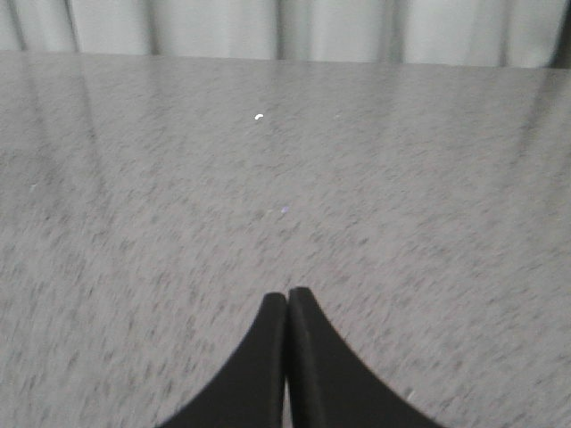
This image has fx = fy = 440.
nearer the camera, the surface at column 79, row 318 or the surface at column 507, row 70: the surface at column 79, row 318
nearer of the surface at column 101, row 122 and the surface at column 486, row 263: the surface at column 486, row 263
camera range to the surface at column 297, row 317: 4 inches
